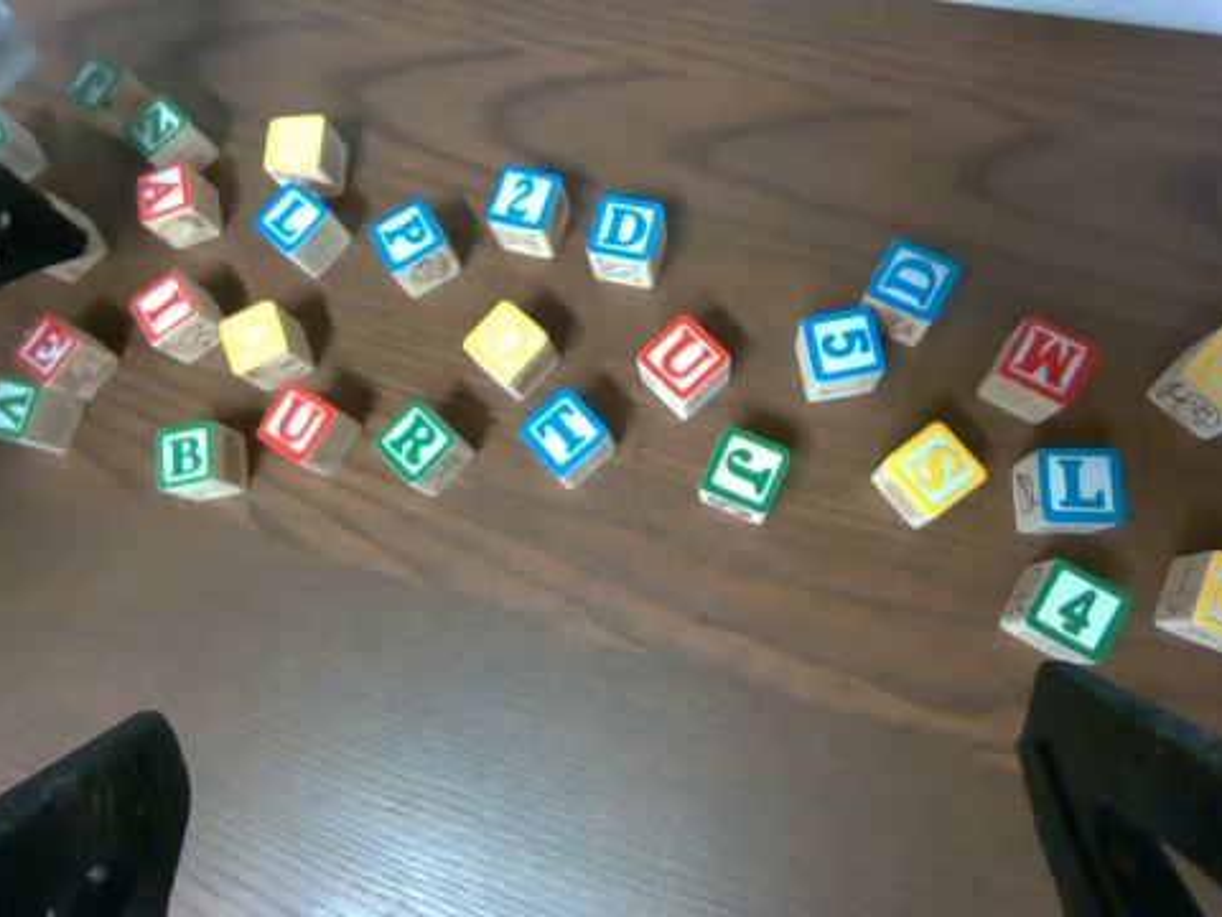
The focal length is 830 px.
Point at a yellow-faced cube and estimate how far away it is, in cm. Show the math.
Location: (927, 475)
Edge pixels: (893, 503), (963, 447)
Size in pixels = sqrt((963 - 893)^2 + (503 - 447)^2) = 90 px
Physical size ≈ 3.5 cm
Distance from the camera = focal length * physical size / size in pixels = 830 * 3.5 / 90 = 32.3 cm
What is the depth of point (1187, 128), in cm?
37.7
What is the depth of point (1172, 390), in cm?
33.8
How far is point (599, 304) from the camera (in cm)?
40.5
